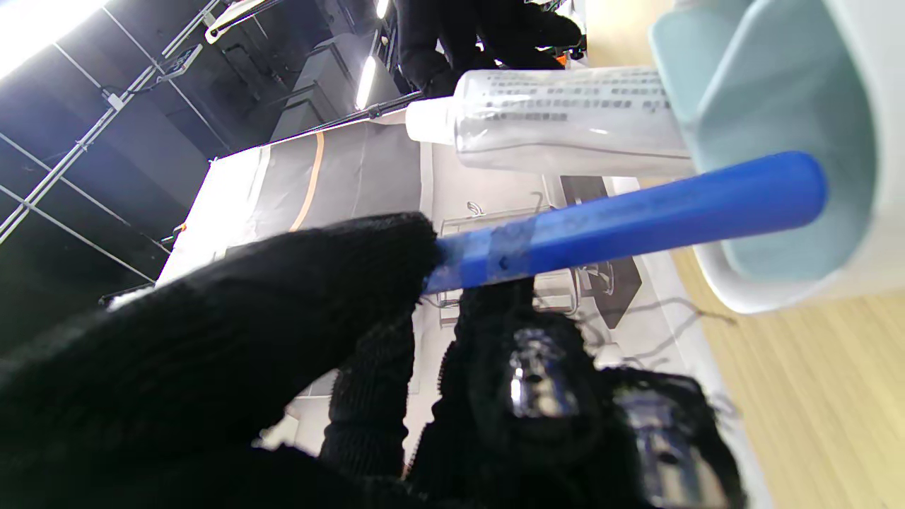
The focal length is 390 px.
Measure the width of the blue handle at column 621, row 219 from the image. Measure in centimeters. About 1.4 cm
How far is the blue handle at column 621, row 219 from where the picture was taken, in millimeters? About 87 mm
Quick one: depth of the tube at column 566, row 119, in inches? About 4.9 in
